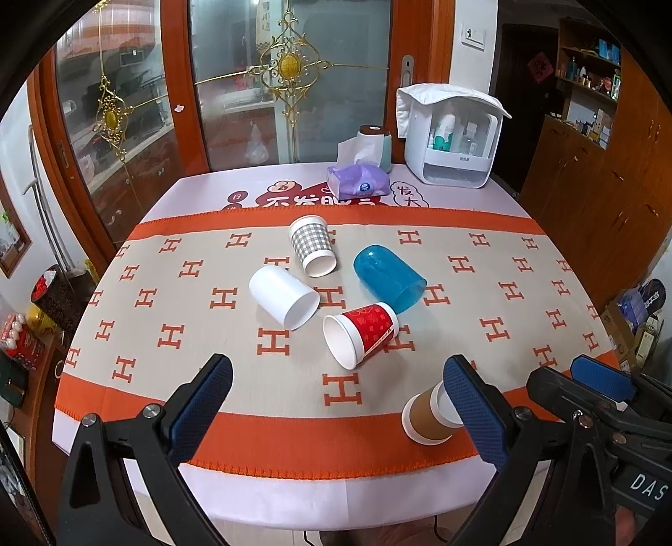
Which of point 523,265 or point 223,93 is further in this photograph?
point 223,93

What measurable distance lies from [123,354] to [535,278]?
80.5 centimetres

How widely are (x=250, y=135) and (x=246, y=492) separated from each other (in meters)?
0.899

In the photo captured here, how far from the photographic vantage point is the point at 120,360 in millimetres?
303

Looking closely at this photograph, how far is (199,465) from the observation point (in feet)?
0.733

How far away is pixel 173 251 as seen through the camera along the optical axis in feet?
1.558

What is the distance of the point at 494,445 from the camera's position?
0.061 meters

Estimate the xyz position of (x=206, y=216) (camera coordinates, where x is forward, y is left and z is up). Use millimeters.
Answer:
(557, 312, 166)

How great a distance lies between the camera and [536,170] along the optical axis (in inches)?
61.19

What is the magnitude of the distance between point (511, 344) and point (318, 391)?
309 mm

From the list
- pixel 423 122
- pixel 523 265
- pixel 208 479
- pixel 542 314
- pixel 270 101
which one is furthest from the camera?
pixel 270 101

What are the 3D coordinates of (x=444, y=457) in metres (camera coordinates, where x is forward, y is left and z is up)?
(0.238, -0.132, -0.206)

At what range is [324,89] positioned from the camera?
61.7 centimetres

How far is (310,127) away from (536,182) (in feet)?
6.711

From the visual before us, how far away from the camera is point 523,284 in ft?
1.387

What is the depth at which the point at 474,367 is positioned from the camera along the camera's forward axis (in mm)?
317

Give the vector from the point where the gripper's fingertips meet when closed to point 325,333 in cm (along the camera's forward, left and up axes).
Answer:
(20.8, 1.2, -2.9)

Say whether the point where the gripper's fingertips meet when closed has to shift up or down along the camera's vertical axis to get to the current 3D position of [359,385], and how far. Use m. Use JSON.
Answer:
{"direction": "down", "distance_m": 0.091}

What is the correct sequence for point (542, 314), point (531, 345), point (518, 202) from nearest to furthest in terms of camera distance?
point (531, 345)
point (542, 314)
point (518, 202)

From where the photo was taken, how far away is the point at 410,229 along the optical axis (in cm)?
52.2

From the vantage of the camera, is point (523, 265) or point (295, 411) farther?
point (523, 265)

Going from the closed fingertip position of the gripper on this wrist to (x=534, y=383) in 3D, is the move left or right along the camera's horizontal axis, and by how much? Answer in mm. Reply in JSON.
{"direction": "right", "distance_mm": 101}

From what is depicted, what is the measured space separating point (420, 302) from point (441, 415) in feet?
0.708

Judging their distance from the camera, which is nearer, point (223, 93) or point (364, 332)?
point (364, 332)

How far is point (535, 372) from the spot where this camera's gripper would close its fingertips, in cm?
10.7

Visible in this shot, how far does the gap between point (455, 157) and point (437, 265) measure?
0.369 meters

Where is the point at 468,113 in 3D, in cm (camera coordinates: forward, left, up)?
(52.2, -36.5, 47.1)
